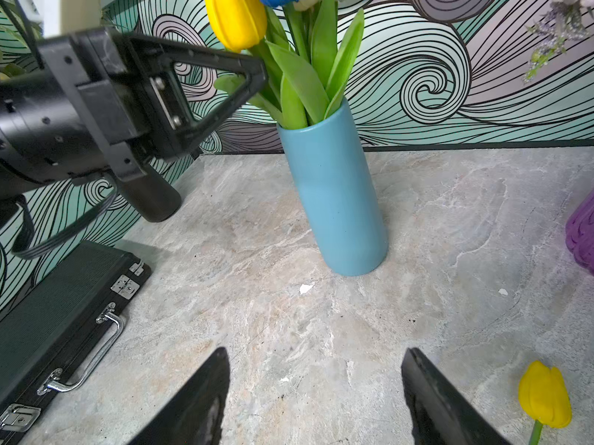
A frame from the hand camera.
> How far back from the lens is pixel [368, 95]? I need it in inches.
19.4 inches.
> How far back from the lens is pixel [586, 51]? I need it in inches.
12.4 inches.
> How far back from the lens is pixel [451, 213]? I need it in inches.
14.5 inches.
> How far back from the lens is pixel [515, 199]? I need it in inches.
13.5 inches.
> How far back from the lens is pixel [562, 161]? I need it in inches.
13.9 inches.
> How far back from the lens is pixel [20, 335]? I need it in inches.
17.7 inches.
